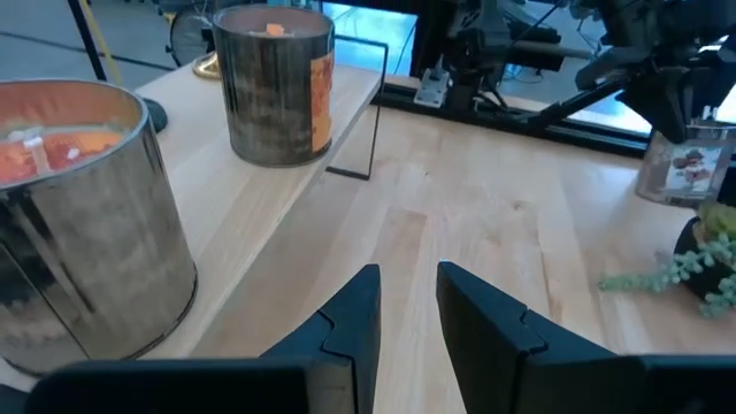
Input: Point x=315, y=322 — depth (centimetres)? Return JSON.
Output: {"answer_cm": 6.9}
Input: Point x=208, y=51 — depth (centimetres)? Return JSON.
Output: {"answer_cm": 220.5}
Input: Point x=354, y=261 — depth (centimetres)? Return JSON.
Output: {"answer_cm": 39.7}
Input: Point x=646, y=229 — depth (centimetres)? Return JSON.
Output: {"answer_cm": 49.0}
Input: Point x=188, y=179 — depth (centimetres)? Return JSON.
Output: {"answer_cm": 24.0}
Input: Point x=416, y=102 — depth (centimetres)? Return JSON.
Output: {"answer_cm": 68.1}
